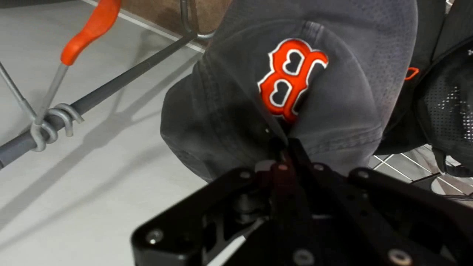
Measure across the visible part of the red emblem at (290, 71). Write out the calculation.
Actual span ≈ 5.0 cm
Edge pixels: (268, 110), (307, 43)
Apparent span = sqrt((307 - 268)^2 + (110 - 43)^2) = 78 px
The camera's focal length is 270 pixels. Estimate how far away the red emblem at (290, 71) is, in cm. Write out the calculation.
Depth = focal length * actual span / apparent span = 270 * 5.0 / 78 = 17.3 cm
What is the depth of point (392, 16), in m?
0.18
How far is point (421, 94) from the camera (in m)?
0.35
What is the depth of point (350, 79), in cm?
17.5
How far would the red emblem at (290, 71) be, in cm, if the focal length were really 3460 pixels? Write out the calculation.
Depth = focal length * actual span / apparent span = 3460 * 5.0 / 78 = 221.8 cm
